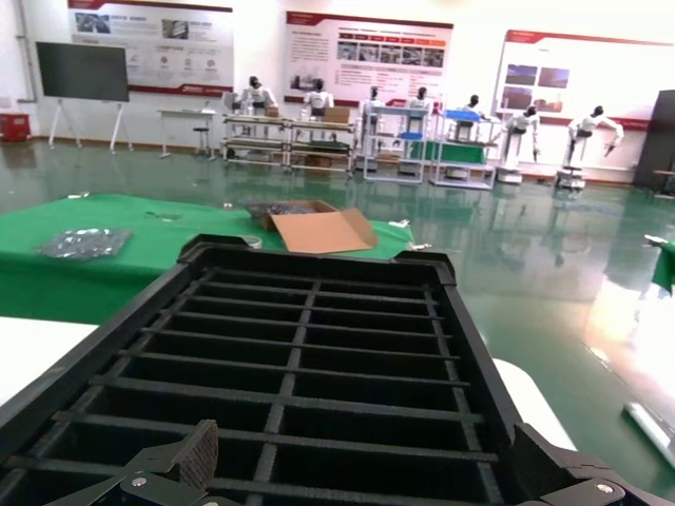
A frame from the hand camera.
Prompt: Distance from point (x=434, y=459) to point (x=590, y=421)? Give it in centimeters.
Response: 186 cm

Prompt: Tell me the distance from the viewpoint to point (x=653, y=328). Give it in centimeters.
Response: 257 cm

Prompt: Point (x=54, y=239) or point (x=529, y=176): which one is farther away from the camera?
Response: Point (x=529, y=176)

Prompt: Of point (x=418, y=22) and point (x=590, y=421), which has the smaller depth?
Response: Point (x=590, y=421)

Prompt: I'd like the distance from the camera to point (x=113, y=177). Give it in centimeters.
Response: 504 cm

Prompt: What is the Euclidean distance between point (x=418, y=22) and point (x=113, y=177)? Give it in centimeters.
Response: 480 cm

Prompt: Please give distance of point (x=54, y=239) from point (x=653, y=328). Give it in centimeters.
Response: 314 cm

